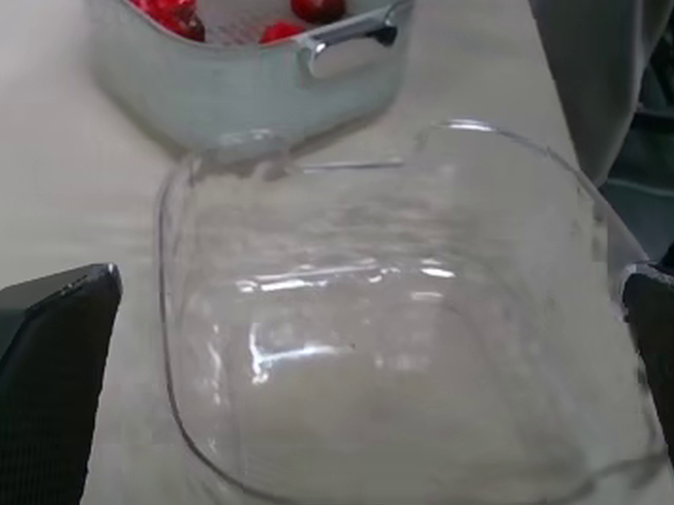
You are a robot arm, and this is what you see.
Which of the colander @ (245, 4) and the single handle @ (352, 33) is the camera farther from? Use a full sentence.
Given the colander @ (245, 4) and the single handle @ (352, 33), the farther one from the lens is the colander.
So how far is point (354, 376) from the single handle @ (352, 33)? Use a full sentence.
The Euclidean distance from point (354, 376) to the single handle @ (352, 33) measures 17.0 centimeters.
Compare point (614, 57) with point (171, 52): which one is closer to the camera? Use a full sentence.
Between point (614, 57) and point (171, 52), the one closer to the camera is point (171, 52).
